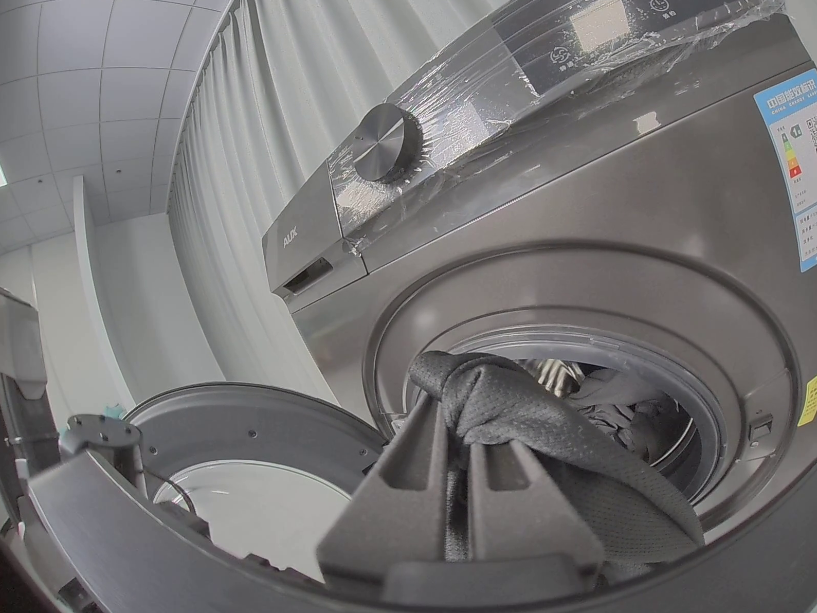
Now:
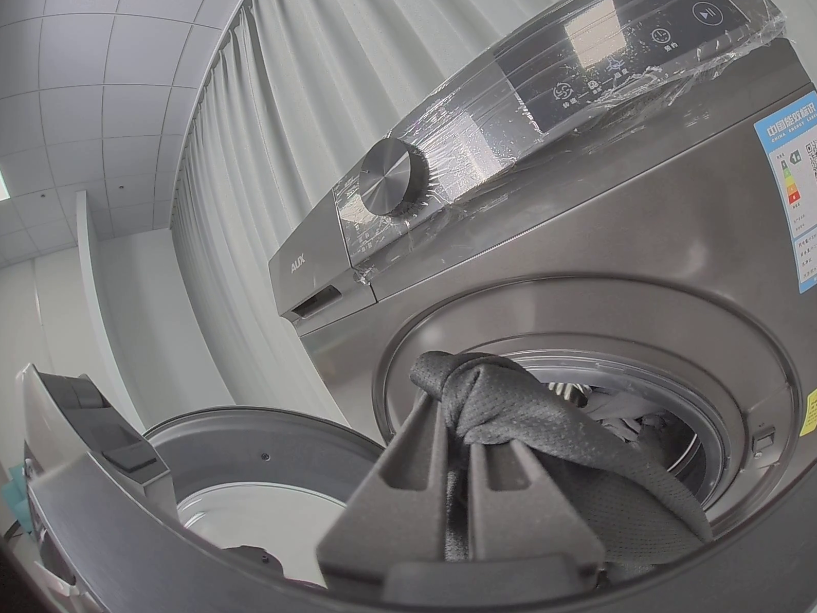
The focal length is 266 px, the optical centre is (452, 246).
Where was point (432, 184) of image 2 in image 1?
[426, 149]
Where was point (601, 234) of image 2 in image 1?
[597, 201]
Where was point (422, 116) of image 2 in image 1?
[418, 83]
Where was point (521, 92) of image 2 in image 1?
[517, 56]
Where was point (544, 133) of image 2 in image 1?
[540, 96]
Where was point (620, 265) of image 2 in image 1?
[617, 233]
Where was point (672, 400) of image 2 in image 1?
[669, 381]
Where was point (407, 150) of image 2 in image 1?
[402, 116]
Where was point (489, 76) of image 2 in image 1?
[486, 42]
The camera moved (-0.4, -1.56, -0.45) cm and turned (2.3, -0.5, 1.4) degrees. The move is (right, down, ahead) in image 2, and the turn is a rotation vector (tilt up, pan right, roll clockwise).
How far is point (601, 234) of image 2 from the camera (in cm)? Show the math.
Same point in image 1: (597, 201)
Lens distortion: too large to triangulate
Depth ≈ 14.8 cm
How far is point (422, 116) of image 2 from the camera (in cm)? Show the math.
Same point in image 1: (418, 83)
Lens distortion: too large to triangulate
Depth ≈ 19.1 cm
